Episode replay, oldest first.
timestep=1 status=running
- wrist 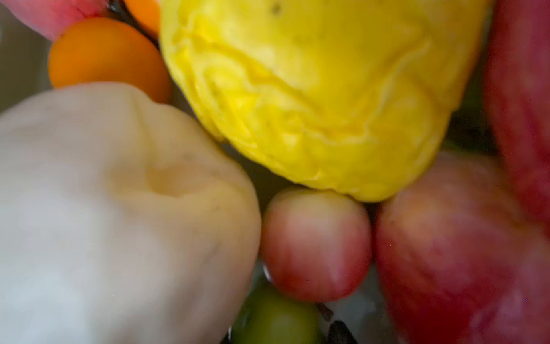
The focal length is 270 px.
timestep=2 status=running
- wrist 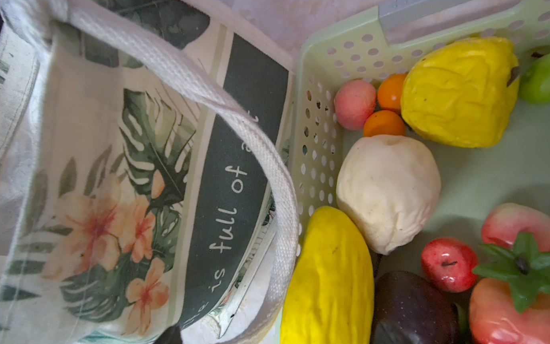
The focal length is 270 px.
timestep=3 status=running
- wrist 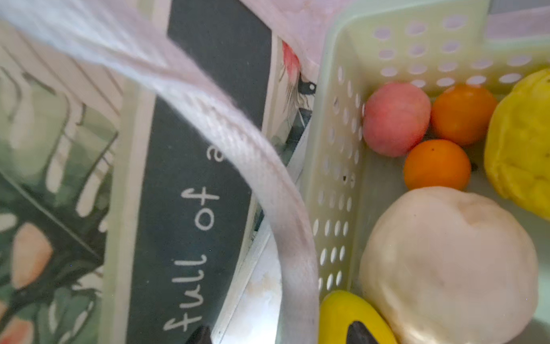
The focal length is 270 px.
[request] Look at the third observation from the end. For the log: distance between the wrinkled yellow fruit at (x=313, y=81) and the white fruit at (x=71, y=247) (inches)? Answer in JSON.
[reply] {"value_in": 1.9}
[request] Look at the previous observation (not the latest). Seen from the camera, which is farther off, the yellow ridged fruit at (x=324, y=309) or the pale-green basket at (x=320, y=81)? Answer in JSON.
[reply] {"value": "pale-green basket"}
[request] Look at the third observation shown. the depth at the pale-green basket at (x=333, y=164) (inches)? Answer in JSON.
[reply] {"value_in": 5.8}
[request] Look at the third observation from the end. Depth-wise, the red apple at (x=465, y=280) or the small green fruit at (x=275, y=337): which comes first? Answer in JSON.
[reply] {"value": "red apple"}
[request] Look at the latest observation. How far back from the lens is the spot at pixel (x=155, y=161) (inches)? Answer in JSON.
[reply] {"value_in": 4.1}
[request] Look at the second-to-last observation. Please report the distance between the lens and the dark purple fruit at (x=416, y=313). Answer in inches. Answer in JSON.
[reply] {"value_in": 6.2}
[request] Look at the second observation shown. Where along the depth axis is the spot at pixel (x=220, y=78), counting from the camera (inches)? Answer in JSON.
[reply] {"value_in": 7.3}
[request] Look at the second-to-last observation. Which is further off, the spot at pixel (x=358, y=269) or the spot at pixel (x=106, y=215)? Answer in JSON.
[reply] {"value": "spot at pixel (x=358, y=269)"}
